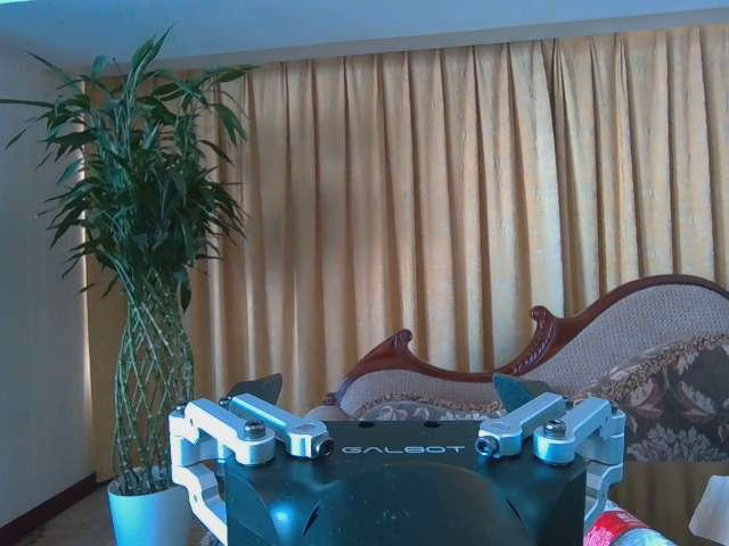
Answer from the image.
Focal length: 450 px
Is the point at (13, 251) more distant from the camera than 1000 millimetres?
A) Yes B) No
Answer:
A) Yes
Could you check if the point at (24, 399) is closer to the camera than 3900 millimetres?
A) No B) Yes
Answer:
B) Yes
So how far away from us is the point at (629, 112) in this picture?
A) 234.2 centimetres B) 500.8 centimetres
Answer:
A) 234.2 centimetres
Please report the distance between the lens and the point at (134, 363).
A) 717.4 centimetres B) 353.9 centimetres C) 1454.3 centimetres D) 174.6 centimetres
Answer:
D) 174.6 centimetres
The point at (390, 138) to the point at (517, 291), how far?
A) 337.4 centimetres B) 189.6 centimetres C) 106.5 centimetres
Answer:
C) 106.5 centimetres
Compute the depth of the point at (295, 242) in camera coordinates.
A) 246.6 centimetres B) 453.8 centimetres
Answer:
A) 246.6 centimetres
